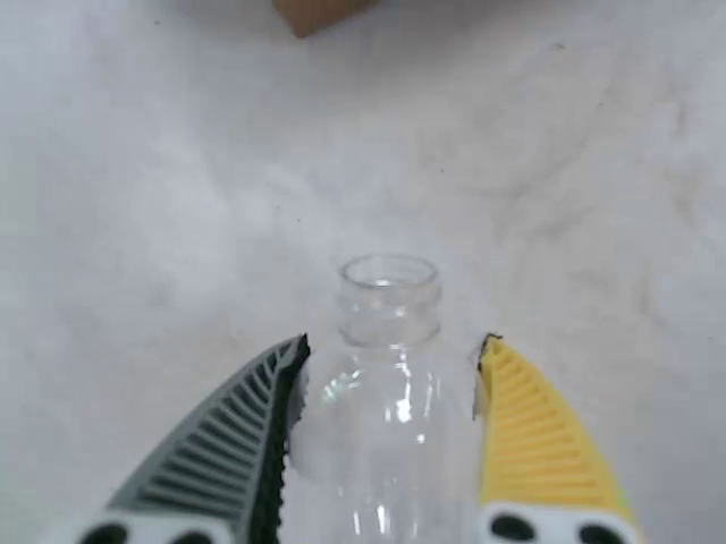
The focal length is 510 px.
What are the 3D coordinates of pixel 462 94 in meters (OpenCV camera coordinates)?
(0.029, -0.054, 0.154)

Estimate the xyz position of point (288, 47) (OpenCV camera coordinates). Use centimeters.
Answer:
(-2.4, -7.1, 16.1)

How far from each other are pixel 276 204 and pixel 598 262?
9.9 centimetres

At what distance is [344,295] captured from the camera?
0.16 meters

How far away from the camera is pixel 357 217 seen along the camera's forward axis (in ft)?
0.52

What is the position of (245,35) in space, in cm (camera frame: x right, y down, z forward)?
(-3.8, -7.5, 16.2)

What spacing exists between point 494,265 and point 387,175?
4.3cm

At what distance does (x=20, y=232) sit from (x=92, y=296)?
0.03m

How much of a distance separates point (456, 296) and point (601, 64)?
79mm

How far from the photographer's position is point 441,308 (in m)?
0.16

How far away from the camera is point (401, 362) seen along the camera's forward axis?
13.9cm

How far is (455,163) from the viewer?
0.509 ft

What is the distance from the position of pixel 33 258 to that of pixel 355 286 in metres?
0.11

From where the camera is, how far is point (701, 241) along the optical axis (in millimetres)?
147

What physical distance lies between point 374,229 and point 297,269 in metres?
0.03

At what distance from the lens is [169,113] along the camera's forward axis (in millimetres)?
166

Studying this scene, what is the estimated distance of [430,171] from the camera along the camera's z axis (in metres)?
0.16

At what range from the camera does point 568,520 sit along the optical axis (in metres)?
0.07
